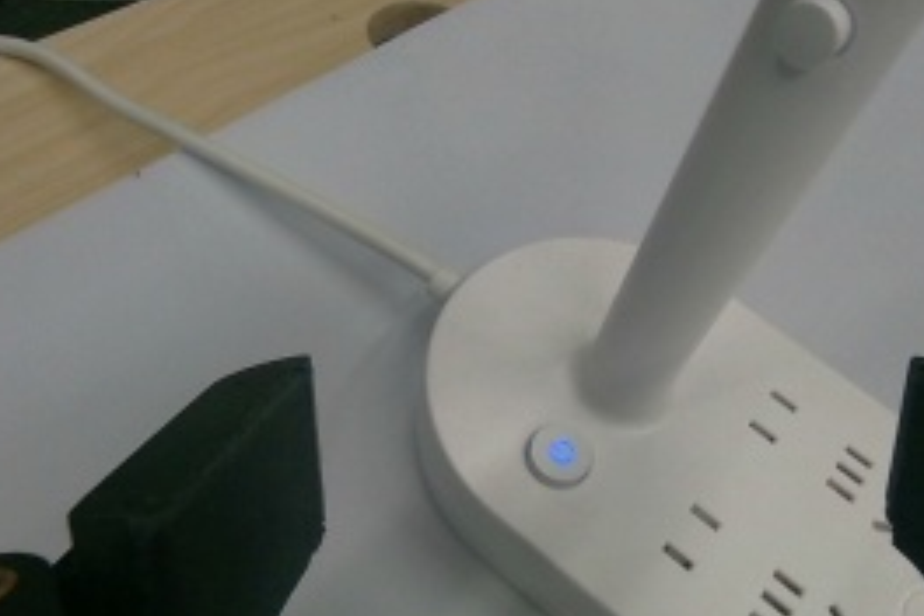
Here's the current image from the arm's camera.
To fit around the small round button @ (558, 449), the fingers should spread 0.6 inches.
